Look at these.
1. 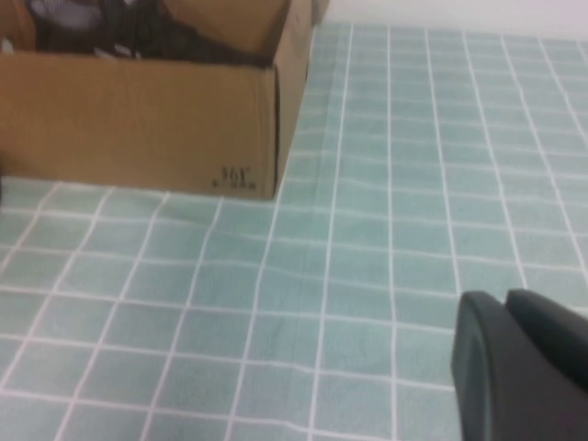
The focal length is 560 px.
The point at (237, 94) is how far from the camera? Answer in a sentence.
The point at (237, 94) sits about 0.384 meters away.
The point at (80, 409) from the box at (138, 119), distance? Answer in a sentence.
I'd say 0.207 meters.
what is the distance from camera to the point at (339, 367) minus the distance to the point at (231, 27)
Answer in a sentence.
That's about -0.234 meters.
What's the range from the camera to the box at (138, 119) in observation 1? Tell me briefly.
About 0.414 meters from the camera.
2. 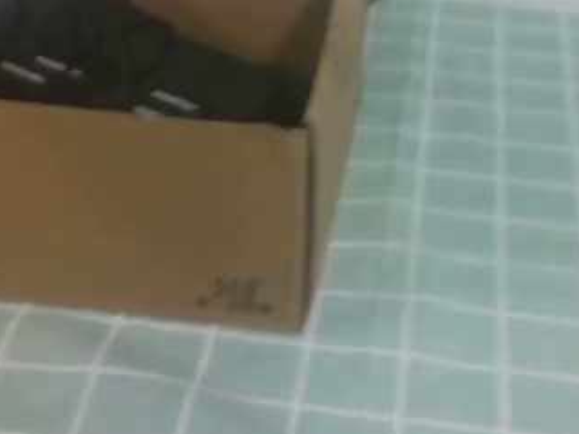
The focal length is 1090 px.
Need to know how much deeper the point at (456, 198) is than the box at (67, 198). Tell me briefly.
About 0.130 meters further away.
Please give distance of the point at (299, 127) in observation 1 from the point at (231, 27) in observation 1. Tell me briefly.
Roughly 0.134 meters in a straight line.
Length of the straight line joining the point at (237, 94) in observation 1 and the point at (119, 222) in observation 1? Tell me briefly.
Somewhere around 0.145 meters.
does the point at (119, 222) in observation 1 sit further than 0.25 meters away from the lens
yep
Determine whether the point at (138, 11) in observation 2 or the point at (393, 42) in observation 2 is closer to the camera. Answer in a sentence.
The point at (138, 11) in observation 2 is nearer.
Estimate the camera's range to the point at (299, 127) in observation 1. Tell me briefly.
0.549 meters.
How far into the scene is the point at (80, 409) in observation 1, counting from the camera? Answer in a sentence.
The camera is 0.318 meters from the point at (80, 409) in observation 1.
